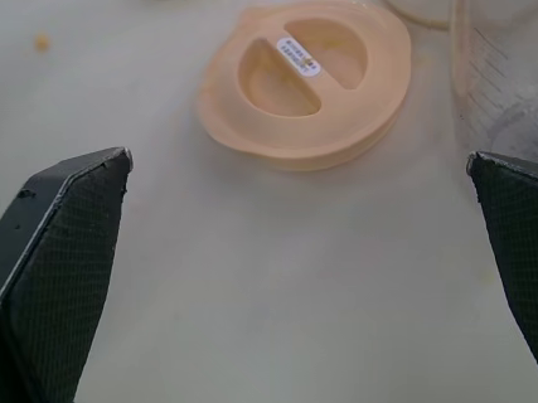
Quick check: the lid wider than 5 centimeters? (yes/no)
yes
So how far away from us is the white sticker in this picture (centimeters)?
30.3
What's the distance to the lid from the camera position (centimeters)?
29.0
